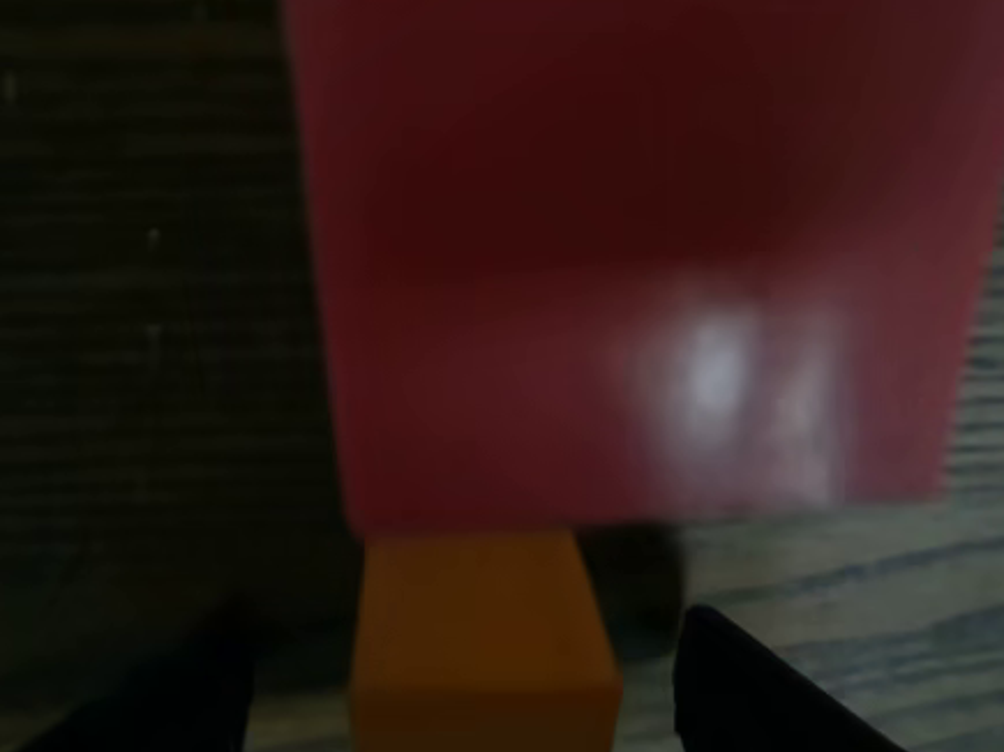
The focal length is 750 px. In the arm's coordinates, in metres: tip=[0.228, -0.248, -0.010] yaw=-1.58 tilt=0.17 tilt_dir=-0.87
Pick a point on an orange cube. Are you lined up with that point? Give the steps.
Orange cube: at (481, 663)
Where the gripper would land: (460, 636)
Offset right in the image ~ 0.001 m
Offset up in the image ~ 0.017 m (as if seen from straight overhead; perspective puts the point's pixel below the landing spot)
Image right, in the arm's axes = (cos(yaw), sin(yaw)) = (cos(-1.58), sin(-1.58)) = (-0.009, -1.000)
Image up, in the arm's axes = (-sin(yaw), cos(yaw)) = (1.000, -0.009)
Move = offset right * image right + offset up * image up = 0.001 * (-0.009, -1.000) + 0.017 * (1.000, -0.009) = (0.017, -0.001) m
Target = tip + move = (0.228, -0.248) + (0.017, -0.001) = (0.245, -0.249) m
Length of the move = sqrt(0.017**2 + (-0.001)**2) = 0.017 m
Lined up (within 0.02 m)? 0.017 < 0.02, so yes
